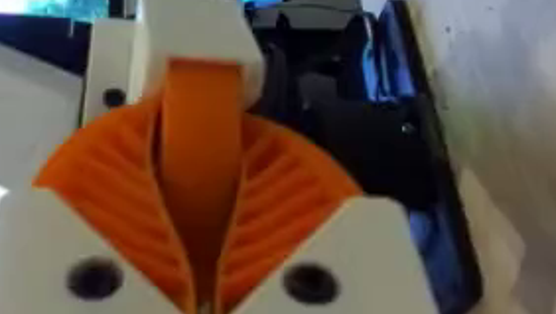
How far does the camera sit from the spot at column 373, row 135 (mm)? ~429 mm
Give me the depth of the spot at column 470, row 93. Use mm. ~394 mm
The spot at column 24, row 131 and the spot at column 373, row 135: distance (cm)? ~22.0 cm
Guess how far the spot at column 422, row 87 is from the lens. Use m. ~0.447 m
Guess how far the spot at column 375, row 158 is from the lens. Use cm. ~42.6 cm
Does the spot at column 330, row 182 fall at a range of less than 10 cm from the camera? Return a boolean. False
